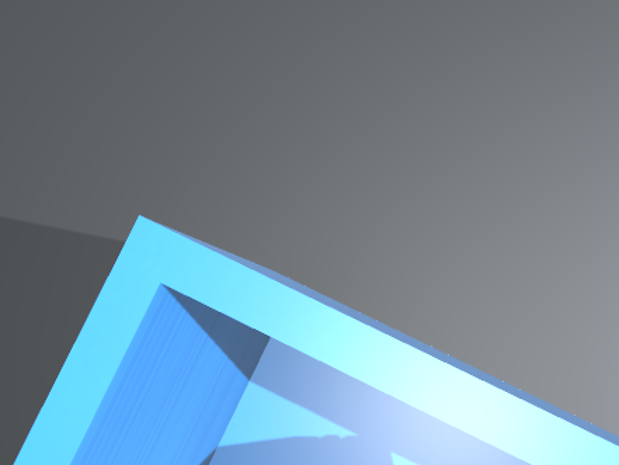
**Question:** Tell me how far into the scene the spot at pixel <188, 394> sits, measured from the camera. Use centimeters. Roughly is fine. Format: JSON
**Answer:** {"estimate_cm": 12}

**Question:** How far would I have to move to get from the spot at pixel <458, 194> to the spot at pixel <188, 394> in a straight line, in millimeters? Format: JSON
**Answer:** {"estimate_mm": 56}

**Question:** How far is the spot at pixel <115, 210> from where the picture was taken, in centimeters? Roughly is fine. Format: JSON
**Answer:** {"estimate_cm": 16}

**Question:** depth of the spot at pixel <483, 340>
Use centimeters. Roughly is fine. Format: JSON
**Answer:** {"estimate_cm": 15}

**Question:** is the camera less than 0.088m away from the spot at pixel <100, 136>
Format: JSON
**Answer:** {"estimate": false}

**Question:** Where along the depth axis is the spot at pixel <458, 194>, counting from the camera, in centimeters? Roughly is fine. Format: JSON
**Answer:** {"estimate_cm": 15}

